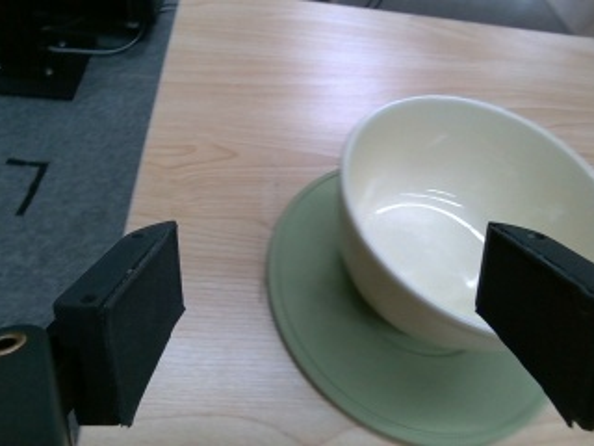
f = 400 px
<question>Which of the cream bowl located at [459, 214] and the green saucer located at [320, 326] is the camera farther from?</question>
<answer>cream bowl</answer>
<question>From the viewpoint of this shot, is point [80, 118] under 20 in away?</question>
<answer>nope</answer>
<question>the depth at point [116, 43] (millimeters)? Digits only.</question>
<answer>1220</answer>
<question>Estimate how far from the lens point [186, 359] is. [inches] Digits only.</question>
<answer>7.0</answer>
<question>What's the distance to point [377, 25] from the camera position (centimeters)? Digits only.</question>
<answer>35.8</answer>
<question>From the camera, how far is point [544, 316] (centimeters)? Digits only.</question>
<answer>7.6</answer>
